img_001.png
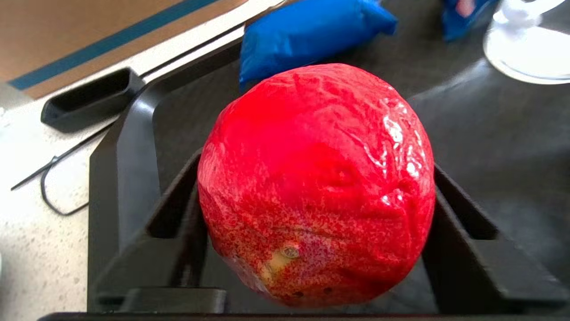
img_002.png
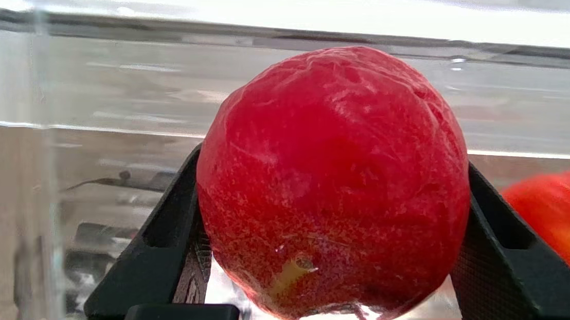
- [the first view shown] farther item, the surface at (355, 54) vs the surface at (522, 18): The surface at (355, 54)
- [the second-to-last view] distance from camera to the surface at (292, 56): 21.1 cm
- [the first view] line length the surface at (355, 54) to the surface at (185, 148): 15.5 cm
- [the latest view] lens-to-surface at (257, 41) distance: 20.7 cm
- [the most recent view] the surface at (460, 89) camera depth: 21.7 cm
